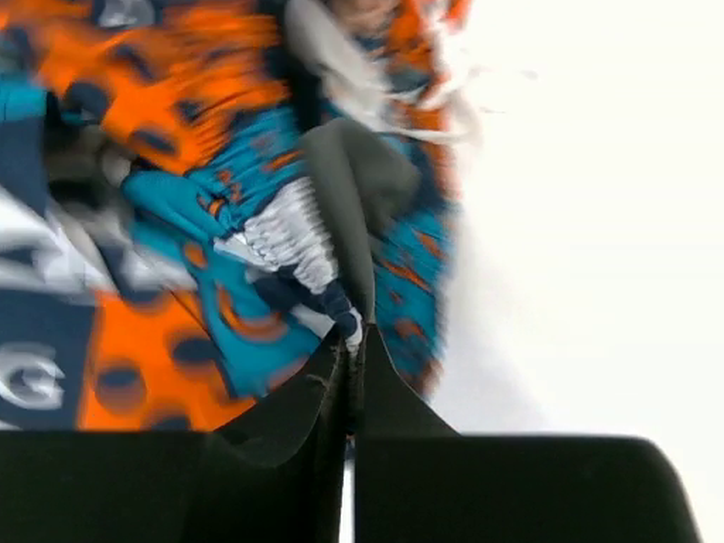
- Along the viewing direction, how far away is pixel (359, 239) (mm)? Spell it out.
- One hundred fifty millimetres
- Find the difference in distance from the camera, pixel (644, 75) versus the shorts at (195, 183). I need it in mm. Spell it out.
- One hundred twenty-seven millimetres
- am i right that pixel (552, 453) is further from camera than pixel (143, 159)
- No
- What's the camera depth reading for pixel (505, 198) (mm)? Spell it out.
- Two hundred fifty-five millimetres
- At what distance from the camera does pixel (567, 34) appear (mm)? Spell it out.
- Two hundred forty-five millimetres
